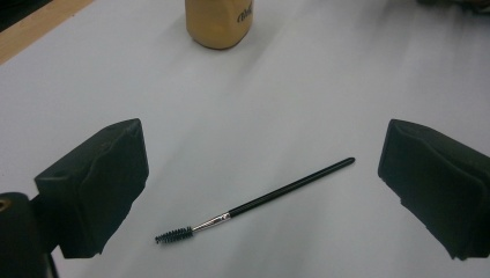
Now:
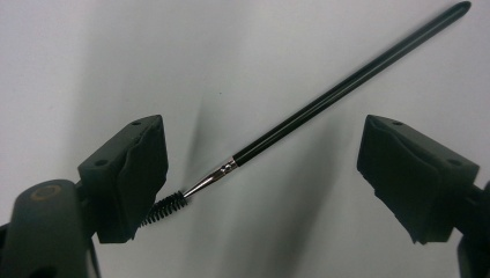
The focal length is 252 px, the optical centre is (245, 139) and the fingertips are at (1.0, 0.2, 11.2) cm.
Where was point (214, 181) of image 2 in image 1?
[213, 224]
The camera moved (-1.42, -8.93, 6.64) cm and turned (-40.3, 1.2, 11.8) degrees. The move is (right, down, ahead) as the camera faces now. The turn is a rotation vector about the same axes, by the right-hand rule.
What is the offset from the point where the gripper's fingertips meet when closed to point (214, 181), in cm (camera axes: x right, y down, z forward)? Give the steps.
Same point in image 1: (213, 224)
Lens distortion: small
With the camera's turn undone = (213, 224) rotated by (40.3, -1.2, -11.8) degrees = (206, 46)
Shift in y = 46 - 181 = -135 px
Pixels from centre = 46 - 139 = -93 px
Depth = (focal length × move down - pixels from centre × move ahead) / shift = (252 × (-8.93) - (-93) × 6.64) / (-135) = (-2250.36 - (-617.52)) / (-135) = -1632.84 / (-135) = 12.1 cm
Right of the camera = (x - centre x) × depth / focal length = (214 - 245) × 12.1 / 252 = -1.5 cm
Down from the camera = (y - centre y) × depth / focal length = (181 - 139) × 12.1 / 252 = 2.0 cm
From the fingertips = (right, down, depth) - fingertips = (-1.5, 2.0, 12.1) - (1.0, 0.2, 11.2) = (-2.5, 1.8, 0.9) cm
If I closed now, would that point be between the fingertips? no
